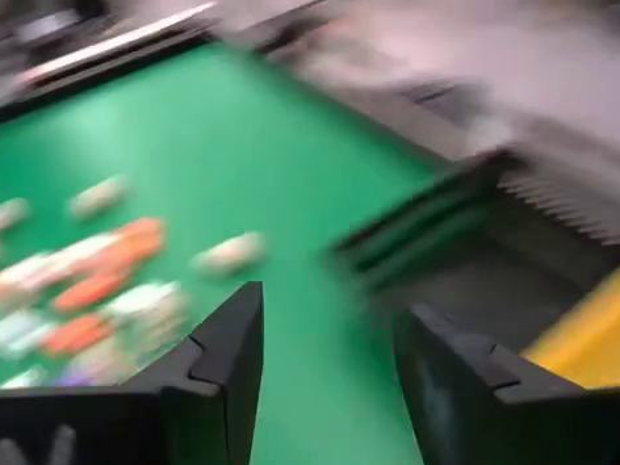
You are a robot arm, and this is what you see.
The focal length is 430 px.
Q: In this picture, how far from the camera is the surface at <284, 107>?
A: The distance between the lens and the surface at <284, 107> is 18.0 in.
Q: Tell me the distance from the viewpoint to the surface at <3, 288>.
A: The image puts the surface at <3, 288> at a depth of 11.9 in.
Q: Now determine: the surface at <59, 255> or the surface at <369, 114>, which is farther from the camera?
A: Looking at the surface at <59, 255> and the surface at <369, 114>, the one further back is the surface at <369, 114>.
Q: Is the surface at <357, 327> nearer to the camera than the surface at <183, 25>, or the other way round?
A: Comparing the surface at <183, 25> and the surface at <357, 327>, the smaller distance from the camera belongs to the surface at <357, 327>.
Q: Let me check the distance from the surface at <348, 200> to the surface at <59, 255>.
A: The real-world distance between the surface at <348, 200> and the surface at <59, 255> is approximately 9.0 in.
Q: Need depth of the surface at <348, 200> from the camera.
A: The surface at <348, 200> lies at roughly 13.4 in from the camera.
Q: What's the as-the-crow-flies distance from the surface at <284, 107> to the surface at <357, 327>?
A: Going straight from the surface at <284, 107> to the surface at <357, 327> covers 11.1 in.
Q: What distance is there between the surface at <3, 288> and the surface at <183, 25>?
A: The surface at <3, 288> and the surface at <183, 25> sit about 18.2 in from each other.
